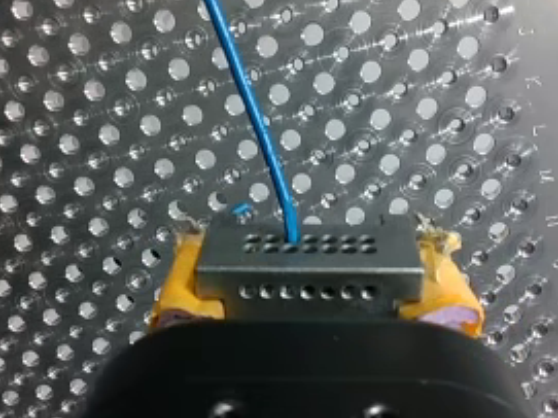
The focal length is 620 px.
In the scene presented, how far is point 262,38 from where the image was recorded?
0.901ft

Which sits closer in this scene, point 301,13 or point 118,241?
point 301,13

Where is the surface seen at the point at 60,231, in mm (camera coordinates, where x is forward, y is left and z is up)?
(305, 105, -11)

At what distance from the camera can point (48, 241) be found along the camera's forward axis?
0.31 metres

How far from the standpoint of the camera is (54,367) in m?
0.33

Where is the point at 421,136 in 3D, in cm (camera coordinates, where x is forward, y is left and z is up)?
(28.8, -6.6, 3.4)

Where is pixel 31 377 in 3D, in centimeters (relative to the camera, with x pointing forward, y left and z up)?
(32.8, 12.8, -8.8)

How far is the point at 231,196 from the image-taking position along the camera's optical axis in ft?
0.97

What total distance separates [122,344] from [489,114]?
0.21m

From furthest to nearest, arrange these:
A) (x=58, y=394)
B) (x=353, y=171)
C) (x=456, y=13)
(x=58, y=394) → (x=353, y=171) → (x=456, y=13)

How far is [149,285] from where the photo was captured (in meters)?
0.31

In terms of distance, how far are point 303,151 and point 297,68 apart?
3.9cm

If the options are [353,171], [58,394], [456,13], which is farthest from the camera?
[58,394]

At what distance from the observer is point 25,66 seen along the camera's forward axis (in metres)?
0.29

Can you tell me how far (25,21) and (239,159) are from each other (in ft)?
0.36

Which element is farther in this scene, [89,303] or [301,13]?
[89,303]

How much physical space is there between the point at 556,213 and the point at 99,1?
0.749 ft

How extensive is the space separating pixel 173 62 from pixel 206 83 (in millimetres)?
17

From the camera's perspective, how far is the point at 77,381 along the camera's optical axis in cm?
32.6

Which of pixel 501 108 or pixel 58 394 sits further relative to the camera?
pixel 58 394

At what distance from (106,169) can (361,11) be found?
0.447 feet

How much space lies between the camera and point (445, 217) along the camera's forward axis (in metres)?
0.30

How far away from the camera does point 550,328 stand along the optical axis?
302 millimetres
